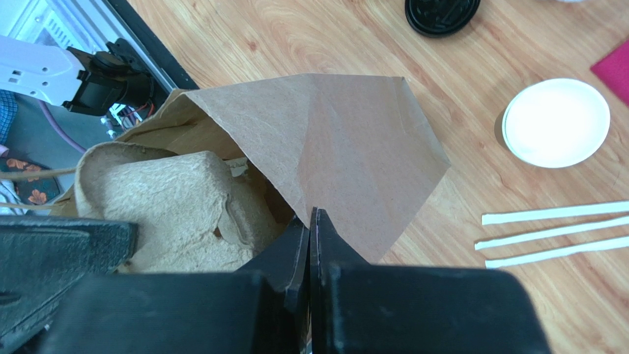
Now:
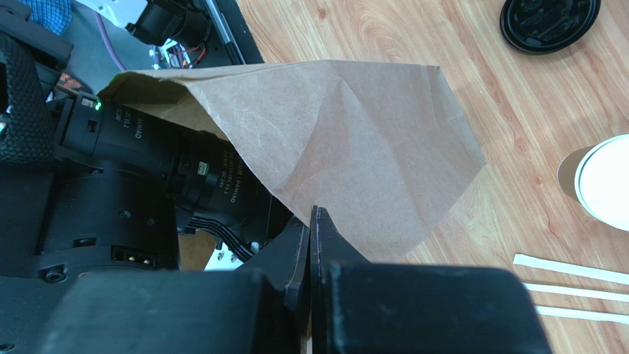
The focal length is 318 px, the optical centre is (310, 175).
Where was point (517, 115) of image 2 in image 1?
[446, 92]
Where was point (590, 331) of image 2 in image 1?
[565, 266]
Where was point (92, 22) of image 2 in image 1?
[36, 107]
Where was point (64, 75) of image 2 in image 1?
[20, 163]
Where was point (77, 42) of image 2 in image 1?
[28, 128]
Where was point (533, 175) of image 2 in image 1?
[476, 141]
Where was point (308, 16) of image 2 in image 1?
[240, 52]
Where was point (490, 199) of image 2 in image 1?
[445, 172]
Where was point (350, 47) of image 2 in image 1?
[285, 70]
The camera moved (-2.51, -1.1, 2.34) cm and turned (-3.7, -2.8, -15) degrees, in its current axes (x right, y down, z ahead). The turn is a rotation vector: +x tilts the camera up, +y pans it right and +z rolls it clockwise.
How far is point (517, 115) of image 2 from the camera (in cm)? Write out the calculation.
Match in image 1: (446, 92)
Lens distortion: small
Without the rotation = (446, 92) rotated by (3.7, 2.8, 15) degrees = (487, 110)
Shift in x = 487 - 517 = -30 px
Pixels from centre = 487 - 310 = 177 px
Depth = (focal length · move right - pixels from centre · move ahead) / shift = (318 · (-2.51) - 177 · 2.34) / (-30) = (-798.18 - 414.18) / (-30) = -1212.36 / (-30) = 40.4 cm
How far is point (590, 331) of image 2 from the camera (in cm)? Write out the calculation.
Match in image 1: (565, 266)
Lens distortion: small
Without the rotation = (565, 266) rotated by (3.7, 2.8, 15) degrees = (554, 313)
Shift in x = 554 - 590 = -36 px
Pixels from centre = 554 - 310 = 244 px
Depth = (focal length · move right - pixels from centre · move ahead) / shift = (318 · (-2.51) - 244 · 2.34) / (-36) = (-798.18 - 570.96) / (-36) = -1369.14 / (-36) = 38.0 cm
